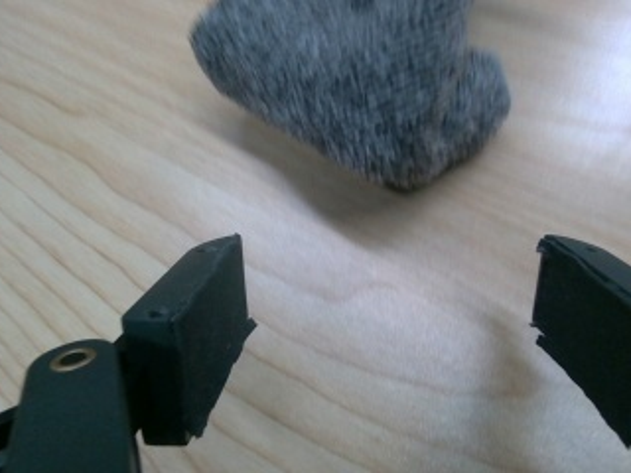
Estimate the distance between the camera and the spot at (541,91). (in centimeters)
Its depth is about 15.3 centimeters.
Give me the depth of the spot at (298,166). (in centimeters)
I'd say 15.1 centimeters.
How far would I have to move to get from the spot at (541,91) to the spot at (312,188) in a straight line? (in centimeters)
I get 9.4 centimeters.
the spot at (312,188) further than 5.9 centimeters from cam
True or false?
True.
camera to the spot at (424,434) distance pls
(in centimeters)
10.6 centimeters, roughly.
Of the spot at (616,399) and the spot at (184,245), which is a longer way from the camera?
The more distant is the spot at (184,245).
